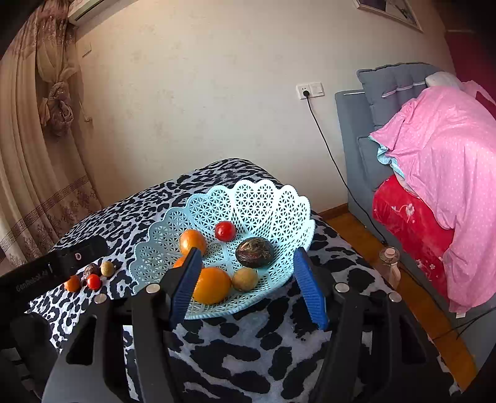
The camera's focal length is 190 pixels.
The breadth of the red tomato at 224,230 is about 3 centimetres.
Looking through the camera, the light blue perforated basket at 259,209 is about 27 centimetres away.
